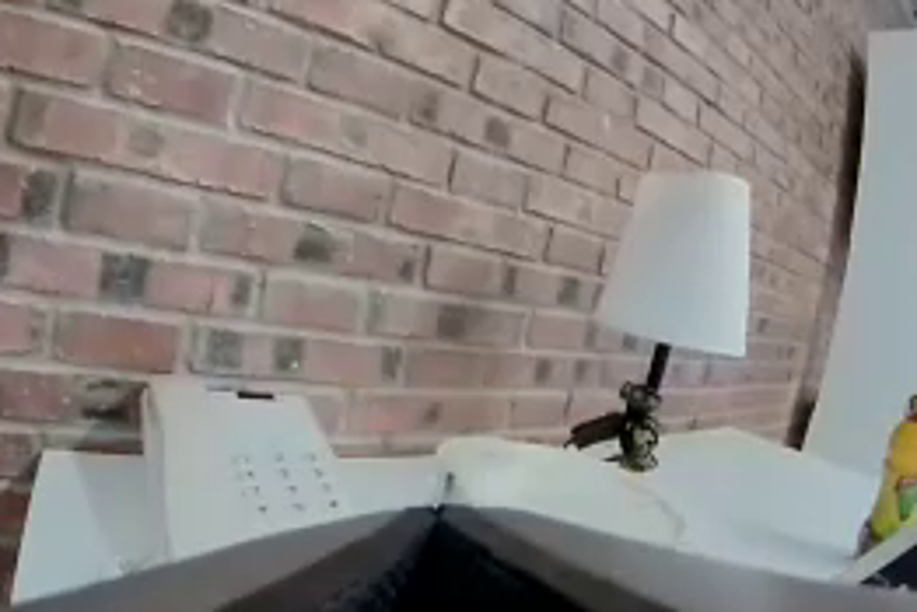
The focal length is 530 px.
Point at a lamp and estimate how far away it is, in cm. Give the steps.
Location: (680, 260)
Endpoints: (601, 305), (742, 336)
Size in pixels = sqrt((742 - 601)^2 + (336 - 305)^2) = 144 px
Physical size ≈ 14.2 cm
Distance = focal length * physical size / size in pixels = 530 * 14.2 / 144 = 52.3 cm
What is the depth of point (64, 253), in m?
0.394
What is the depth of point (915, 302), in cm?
117.4
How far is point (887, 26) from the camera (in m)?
1.737
